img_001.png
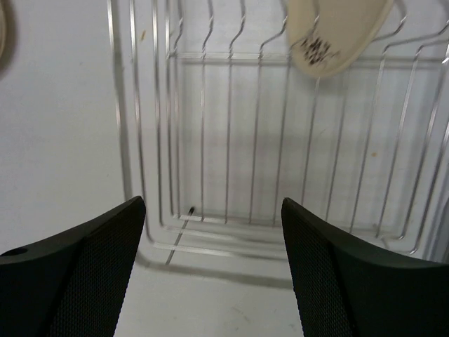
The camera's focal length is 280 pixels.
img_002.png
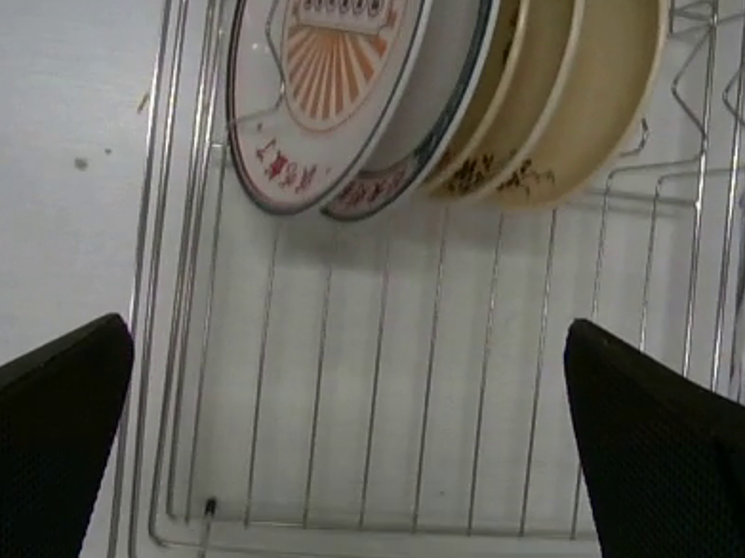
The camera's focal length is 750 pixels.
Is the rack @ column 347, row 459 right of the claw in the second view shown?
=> no
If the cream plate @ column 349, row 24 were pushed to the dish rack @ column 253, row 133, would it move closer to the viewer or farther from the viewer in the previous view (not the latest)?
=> farther
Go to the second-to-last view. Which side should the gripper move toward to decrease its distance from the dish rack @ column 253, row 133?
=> right
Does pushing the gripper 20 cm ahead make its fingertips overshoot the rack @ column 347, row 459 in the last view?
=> yes
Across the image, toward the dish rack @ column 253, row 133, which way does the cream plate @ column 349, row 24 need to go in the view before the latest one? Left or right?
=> left
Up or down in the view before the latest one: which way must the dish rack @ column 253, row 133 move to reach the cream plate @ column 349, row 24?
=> up
